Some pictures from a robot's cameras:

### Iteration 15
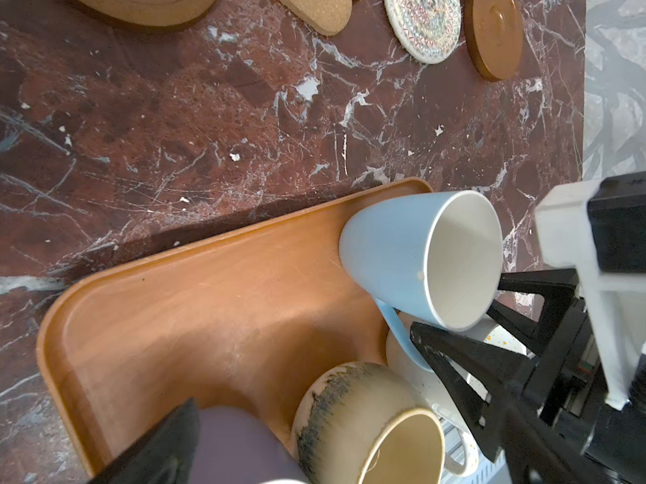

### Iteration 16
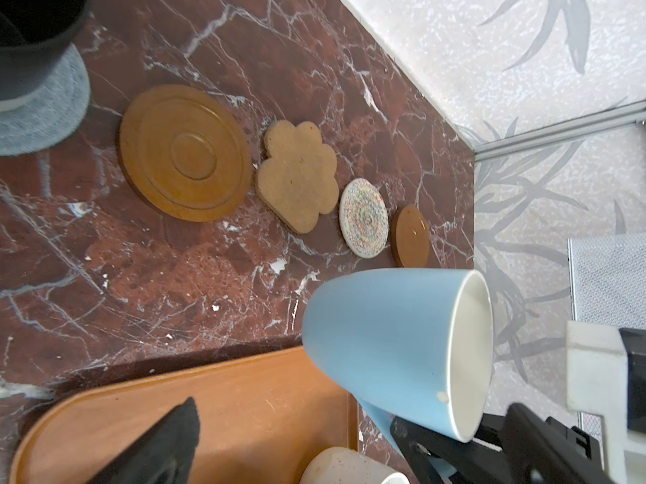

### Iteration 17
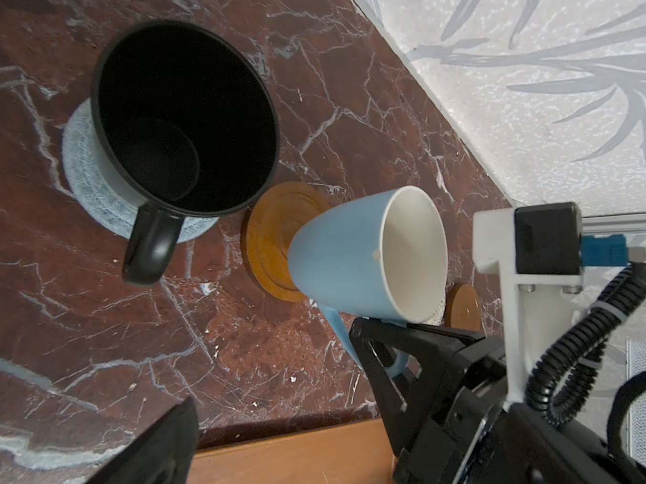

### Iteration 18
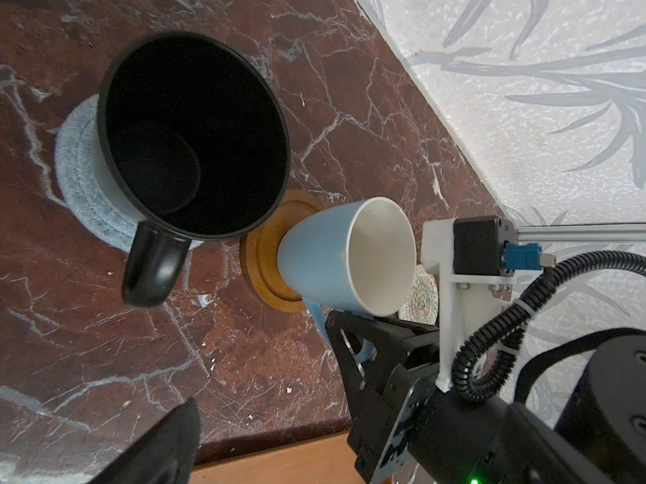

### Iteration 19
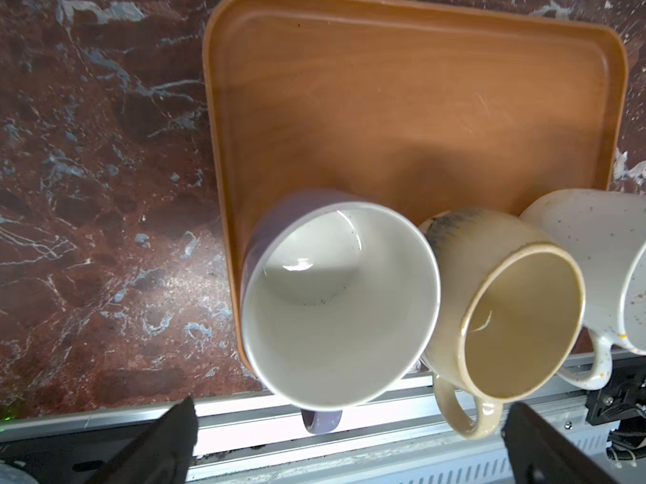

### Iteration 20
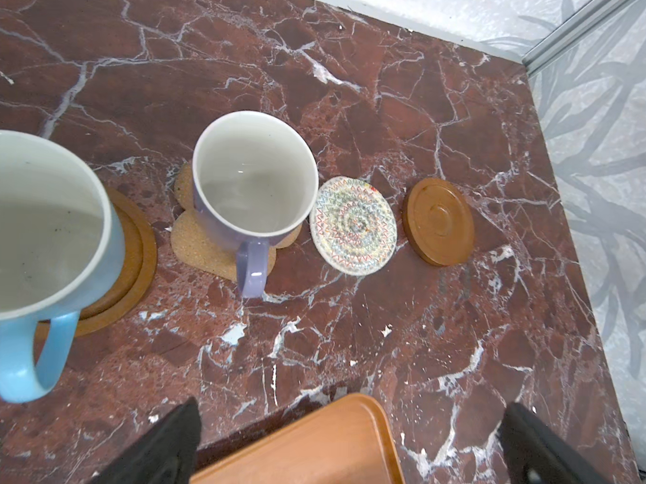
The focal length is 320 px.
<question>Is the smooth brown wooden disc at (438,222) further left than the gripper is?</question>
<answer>No.</answer>
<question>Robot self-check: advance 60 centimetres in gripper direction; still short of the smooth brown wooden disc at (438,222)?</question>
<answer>No.</answer>
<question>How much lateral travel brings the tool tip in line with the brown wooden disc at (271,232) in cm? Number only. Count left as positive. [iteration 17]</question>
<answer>+6.9</answer>
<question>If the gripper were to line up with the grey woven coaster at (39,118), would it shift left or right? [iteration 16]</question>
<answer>left</answer>
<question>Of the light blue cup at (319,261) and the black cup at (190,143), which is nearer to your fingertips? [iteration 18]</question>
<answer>light blue cup</answer>
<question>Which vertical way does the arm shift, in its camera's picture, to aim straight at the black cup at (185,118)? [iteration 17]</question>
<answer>up</answer>
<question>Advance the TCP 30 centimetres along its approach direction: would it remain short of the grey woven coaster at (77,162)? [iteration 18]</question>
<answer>No.</answer>
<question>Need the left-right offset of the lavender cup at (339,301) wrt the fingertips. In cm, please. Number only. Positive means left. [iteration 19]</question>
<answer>+0.5</answer>
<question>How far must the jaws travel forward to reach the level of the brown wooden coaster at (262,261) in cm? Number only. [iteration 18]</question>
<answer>18.3</answer>
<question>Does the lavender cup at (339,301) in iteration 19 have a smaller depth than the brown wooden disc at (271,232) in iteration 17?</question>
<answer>Yes.</answer>
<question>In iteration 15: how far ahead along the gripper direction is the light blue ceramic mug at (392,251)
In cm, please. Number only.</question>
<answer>11.4</answer>
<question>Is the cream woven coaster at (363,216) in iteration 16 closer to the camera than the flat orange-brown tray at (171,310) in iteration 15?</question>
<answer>No.</answer>
